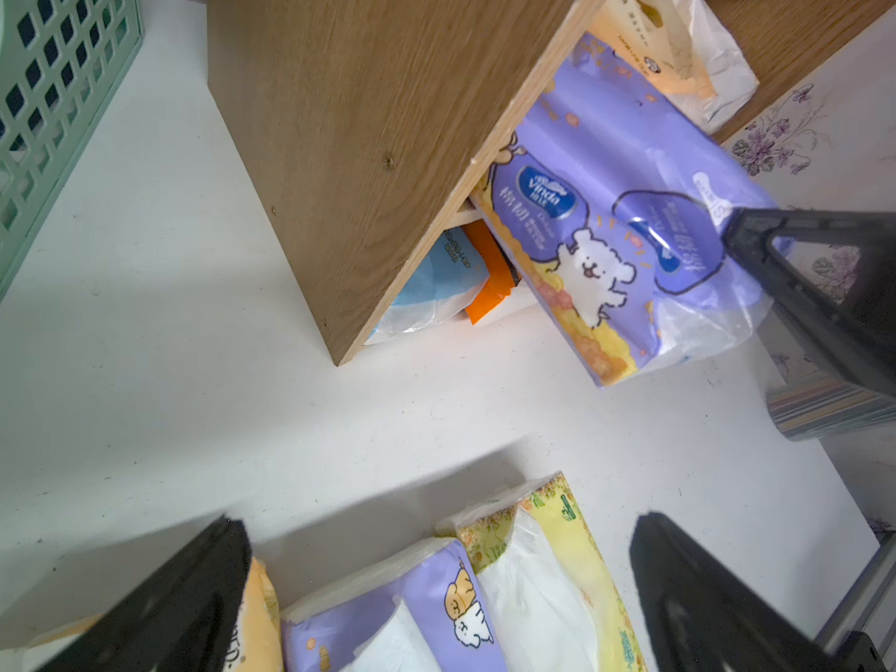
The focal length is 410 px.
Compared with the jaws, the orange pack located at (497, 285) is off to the right.
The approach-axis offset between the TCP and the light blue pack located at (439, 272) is 21.3 centimetres.
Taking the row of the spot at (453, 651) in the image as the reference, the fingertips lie above it.
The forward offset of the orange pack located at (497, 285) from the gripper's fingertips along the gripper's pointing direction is 21.7 centimetres.
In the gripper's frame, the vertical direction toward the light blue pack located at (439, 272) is down.
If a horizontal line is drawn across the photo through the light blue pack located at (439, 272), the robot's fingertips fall below it.
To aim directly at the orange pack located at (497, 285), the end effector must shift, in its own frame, down.
